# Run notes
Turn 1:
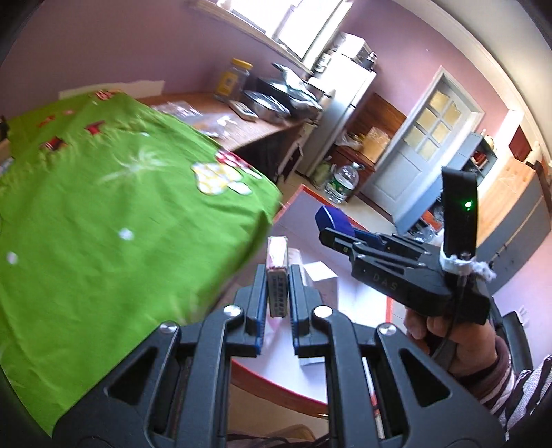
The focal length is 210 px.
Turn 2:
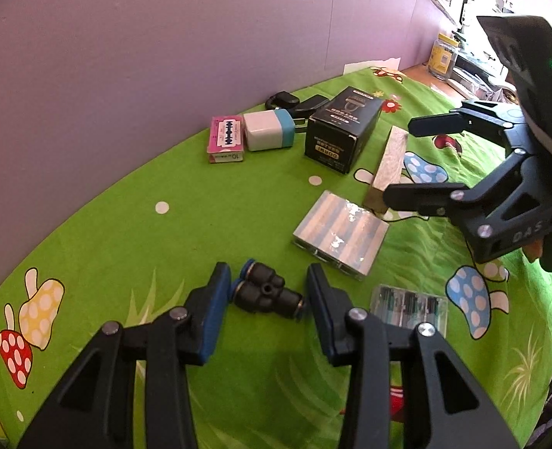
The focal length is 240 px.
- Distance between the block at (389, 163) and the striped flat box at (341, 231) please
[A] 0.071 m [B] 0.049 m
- [A] 0.071 m
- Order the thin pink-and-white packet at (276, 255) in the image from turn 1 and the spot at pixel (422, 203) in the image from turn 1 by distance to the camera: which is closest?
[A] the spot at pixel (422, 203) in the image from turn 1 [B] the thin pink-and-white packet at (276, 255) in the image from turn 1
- [B] the thin pink-and-white packet at (276, 255) in the image from turn 1
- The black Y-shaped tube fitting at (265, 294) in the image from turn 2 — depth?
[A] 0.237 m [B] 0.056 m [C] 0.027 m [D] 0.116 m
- [D] 0.116 m
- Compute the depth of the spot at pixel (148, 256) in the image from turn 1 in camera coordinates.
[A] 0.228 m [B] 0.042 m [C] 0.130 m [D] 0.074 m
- [C] 0.130 m
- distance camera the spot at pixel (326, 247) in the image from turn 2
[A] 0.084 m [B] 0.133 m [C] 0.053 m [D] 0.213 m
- [B] 0.133 m
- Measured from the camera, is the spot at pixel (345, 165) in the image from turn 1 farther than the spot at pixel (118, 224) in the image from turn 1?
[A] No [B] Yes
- [B] Yes
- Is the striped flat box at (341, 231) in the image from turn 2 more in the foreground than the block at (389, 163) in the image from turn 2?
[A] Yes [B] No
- [A] Yes
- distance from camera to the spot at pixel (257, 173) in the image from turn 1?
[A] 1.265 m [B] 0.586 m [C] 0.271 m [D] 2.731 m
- [C] 0.271 m
